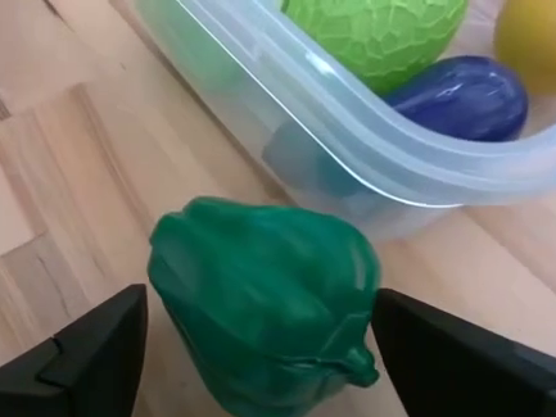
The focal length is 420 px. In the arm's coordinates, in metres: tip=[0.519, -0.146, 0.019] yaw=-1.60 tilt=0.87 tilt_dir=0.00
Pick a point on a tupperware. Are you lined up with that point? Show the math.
Tupperware: at (365, 167)
Spot straight below the gripper: (258, 305)
Gap right in the picture ~ 0.016 m
Gap up in the picture ~ 0.008 m
Picture right, in the arm's axes = (cos(yaw), sin(yaw)) = (cos(-1.60), sin(-1.60)) = (-0.029, -1.000)
Picture up, in the arm's axes = (-sin(yaw), cos(yaw)) = (1.000, -0.029)
Move = gap right * picture right + gap up * picture up = 0.016 * (-0.029, -1.000) + 0.008 * (1.000, -0.029) = (0.008, -0.016) m
New position = tip + move = (0.519, -0.146) + (0.008, -0.016) = (0.527, -0.162) m
Distance to move = sqrt(0.008**2 + (-0.016)**2) = 0.018 m
Lined up (within 0.02 m)? 0.018 < 0.02, so yes
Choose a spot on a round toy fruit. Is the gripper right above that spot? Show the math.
Round toy fruit: at (384, 36)
Spot straight below the gripper: (258, 305)
Gap right in the picture ~ 0.037 m
Gap up in the picture ~ 0.070 m
Picture right, in the arm's axes = (cos(yaw), sin(yaw)) = (cos(-1.60), sin(-1.60)) = (-0.029, -1.000)
Picture up, in the arm's axes = (-sin(yaw), cos(yaw)) = (1.000, -0.029)
Move = gap right * picture right + gap up * picture up = 0.037 * (-0.029, -1.000) + 0.070 * (1.000, -0.029) = (0.069, -0.039) m
New position = tip + move = (0.519, -0.146) + (0.069, -0.039) = (0.588, -0.185) m
Distance to move = sqrt(0.069**2 + (-0.039)**2) = 0.079 m
Lined up (within 0.02 m)? 0.079 >= 0.02, so no
